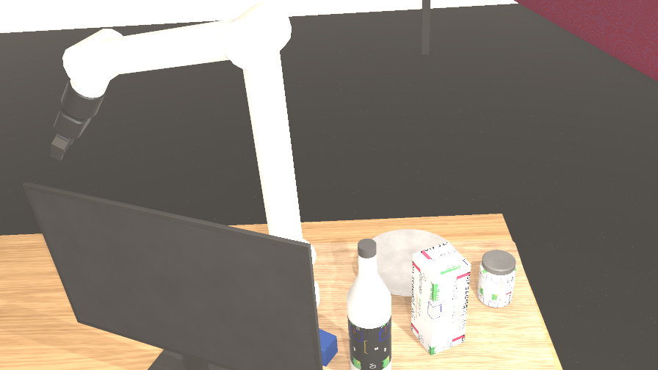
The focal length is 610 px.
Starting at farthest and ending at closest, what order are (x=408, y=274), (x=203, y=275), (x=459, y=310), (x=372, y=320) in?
(x=408, y=274) > (x=459, y=310) > (x=372, y=320) > (x=203, y=275)

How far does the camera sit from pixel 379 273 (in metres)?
1.360

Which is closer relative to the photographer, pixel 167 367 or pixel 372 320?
pixel 372 320

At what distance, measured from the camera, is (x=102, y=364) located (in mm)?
1197

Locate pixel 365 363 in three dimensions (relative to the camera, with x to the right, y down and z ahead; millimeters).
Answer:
(64, 316, 1081)

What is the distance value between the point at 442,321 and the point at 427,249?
13.5cm

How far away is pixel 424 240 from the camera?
4.702 ft

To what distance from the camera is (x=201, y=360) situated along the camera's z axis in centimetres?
108.4

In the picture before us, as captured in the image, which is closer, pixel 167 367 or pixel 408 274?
pixel 167 367

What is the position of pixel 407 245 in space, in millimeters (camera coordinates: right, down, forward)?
(185, 142, 1434)

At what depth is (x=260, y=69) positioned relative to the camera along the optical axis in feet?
3.245

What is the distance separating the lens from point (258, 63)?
3.170 feet

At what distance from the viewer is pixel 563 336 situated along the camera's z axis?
2.210m

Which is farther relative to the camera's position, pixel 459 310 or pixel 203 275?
pixel 459 310

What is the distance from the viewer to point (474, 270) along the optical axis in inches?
53.46

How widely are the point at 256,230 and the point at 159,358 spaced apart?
43.4 centimetres

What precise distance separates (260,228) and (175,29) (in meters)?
0.636

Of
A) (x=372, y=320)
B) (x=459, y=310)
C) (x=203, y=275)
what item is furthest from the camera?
(x=459, y=310)

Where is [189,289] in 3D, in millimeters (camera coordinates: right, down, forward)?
(-224, 168, 984)

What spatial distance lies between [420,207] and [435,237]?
1.511m

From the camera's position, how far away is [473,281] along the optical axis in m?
1.329

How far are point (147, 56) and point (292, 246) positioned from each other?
444 mm

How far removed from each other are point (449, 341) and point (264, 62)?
24.61 inches
